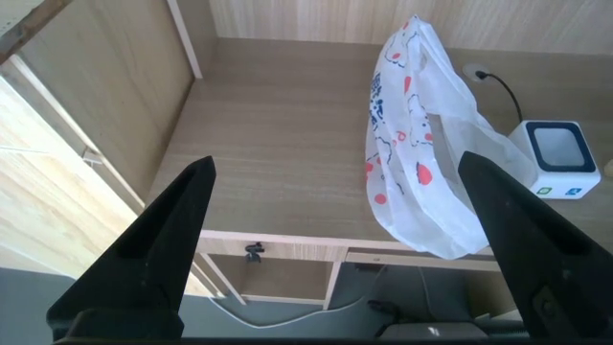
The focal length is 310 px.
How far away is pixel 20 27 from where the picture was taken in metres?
0.28

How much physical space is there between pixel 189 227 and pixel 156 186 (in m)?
0.41

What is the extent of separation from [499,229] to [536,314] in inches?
1.02

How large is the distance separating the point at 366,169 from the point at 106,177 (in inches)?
13.97

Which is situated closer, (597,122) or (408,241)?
(408,241)

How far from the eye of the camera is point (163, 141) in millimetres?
537

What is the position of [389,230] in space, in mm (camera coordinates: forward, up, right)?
(401, -63, 107)

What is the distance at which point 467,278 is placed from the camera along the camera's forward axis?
3.427 feet

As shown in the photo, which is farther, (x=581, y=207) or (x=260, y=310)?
(x=260, y=310)

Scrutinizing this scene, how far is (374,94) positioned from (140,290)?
45.0cm

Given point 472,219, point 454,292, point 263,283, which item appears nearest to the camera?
point 472,219

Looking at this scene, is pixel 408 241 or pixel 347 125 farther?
pixel 347 125

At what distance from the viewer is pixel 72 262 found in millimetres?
797

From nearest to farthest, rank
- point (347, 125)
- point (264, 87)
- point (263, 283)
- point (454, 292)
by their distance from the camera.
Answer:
point (347, 125) < point (264, 87) < point (263, 283) < point (454, 292)

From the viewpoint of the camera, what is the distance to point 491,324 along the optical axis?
986 mm

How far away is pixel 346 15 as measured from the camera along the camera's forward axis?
62.6cm

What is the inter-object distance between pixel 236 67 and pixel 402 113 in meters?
0.37

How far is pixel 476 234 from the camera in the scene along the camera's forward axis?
0.38 metres

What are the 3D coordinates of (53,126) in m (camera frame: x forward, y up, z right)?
(0.335, 0.057, -0.265)

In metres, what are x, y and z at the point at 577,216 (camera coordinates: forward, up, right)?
(0.457, -0.052, 0.394)

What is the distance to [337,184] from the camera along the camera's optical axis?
481 mm

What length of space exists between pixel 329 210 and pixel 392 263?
0.581ft

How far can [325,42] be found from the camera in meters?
0.68
